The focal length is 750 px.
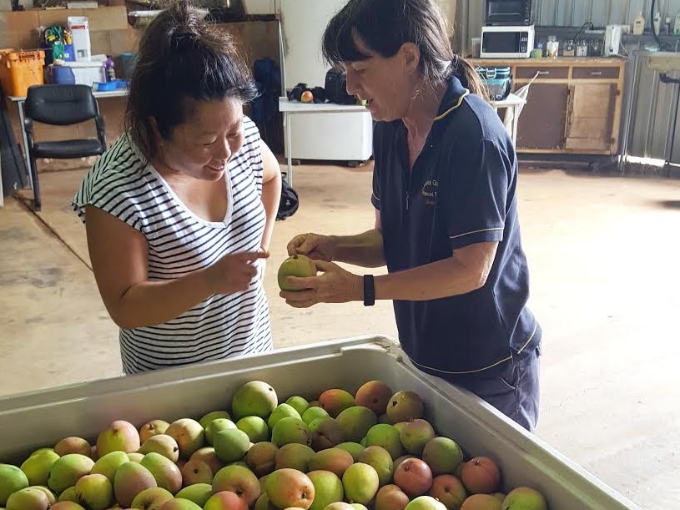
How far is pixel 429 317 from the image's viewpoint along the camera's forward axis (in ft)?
4.60

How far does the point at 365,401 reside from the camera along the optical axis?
4.67 ft

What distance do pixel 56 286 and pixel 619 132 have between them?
5.20 m

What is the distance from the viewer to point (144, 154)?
1371 millimetres

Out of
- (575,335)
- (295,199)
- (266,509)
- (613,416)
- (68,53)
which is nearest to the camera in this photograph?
(266,509)

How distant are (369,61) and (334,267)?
37 centimetres

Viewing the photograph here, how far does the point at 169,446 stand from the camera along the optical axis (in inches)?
49.9

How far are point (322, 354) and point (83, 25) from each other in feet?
18.9

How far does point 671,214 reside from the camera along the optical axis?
18.0ft

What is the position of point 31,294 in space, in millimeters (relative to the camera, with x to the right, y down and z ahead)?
(-1703, 216, 4124)

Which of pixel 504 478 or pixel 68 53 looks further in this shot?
pixel 68 53

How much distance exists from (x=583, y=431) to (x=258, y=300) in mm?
1674

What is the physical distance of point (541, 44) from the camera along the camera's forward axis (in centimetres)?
712

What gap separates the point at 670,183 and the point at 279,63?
386 cm

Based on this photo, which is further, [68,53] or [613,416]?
[68,53]

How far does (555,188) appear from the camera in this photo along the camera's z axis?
20.7ft

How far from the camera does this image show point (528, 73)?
6.76 m

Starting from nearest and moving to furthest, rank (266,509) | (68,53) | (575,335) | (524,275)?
(266,509)
(524,275)
(575,335)
(68,53)

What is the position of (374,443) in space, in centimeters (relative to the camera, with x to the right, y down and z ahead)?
(6, 33, 129)

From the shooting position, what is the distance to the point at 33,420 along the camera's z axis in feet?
4.21

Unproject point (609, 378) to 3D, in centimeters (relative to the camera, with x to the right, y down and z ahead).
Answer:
(114, 52, 316)

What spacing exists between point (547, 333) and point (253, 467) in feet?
8.46

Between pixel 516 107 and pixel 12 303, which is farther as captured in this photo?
pixel 516 107
